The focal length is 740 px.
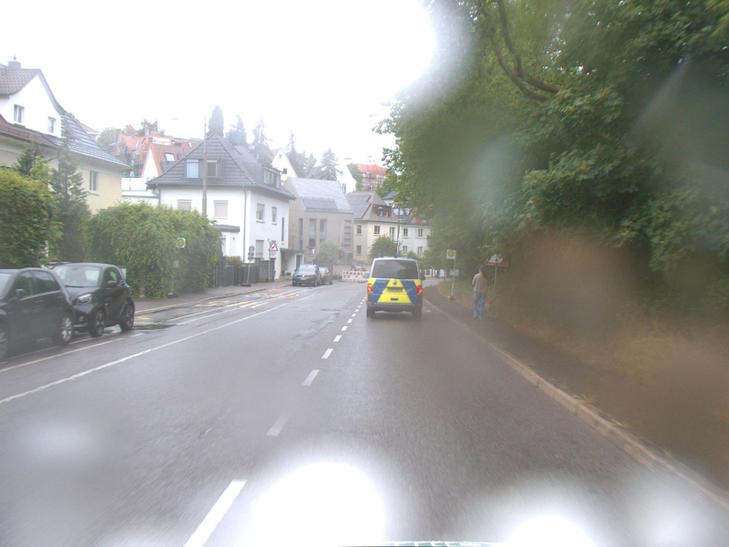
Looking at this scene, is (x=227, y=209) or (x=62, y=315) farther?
(x=227, y=209)

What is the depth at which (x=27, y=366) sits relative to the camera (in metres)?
11.7

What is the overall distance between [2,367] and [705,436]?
10.1 meters

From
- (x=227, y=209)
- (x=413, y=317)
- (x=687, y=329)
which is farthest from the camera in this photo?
(x=227, y=209)

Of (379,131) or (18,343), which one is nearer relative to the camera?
(18,343)

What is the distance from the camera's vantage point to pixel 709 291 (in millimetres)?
11276

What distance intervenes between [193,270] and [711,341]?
29494 millimetres

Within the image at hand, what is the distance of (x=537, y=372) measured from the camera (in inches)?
415

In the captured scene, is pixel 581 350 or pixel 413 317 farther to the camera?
pixel 413 317

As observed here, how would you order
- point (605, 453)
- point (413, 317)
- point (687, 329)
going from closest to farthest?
point (605, 453), point (687, 329), point (413, 317)

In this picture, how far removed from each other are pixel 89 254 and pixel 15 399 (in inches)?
1107

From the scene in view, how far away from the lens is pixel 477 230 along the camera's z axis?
34.9 metres

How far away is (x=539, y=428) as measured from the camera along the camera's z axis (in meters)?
7.38

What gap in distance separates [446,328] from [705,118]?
9836 mm

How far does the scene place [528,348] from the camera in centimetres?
1384

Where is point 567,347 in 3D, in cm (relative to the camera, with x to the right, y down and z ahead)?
(399, 138, 1428)

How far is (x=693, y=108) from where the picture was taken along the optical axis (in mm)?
12355

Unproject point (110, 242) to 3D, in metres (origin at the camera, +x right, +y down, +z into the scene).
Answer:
(-10.56, -1.22, 31.11)

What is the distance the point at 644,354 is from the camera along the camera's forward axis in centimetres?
1042

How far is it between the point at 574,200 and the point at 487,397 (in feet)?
19.2

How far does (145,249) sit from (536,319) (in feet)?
60.2

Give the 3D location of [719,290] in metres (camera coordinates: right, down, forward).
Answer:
(5.33, 0.25, 10.85)

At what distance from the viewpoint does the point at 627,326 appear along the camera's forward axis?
15229 millimetres
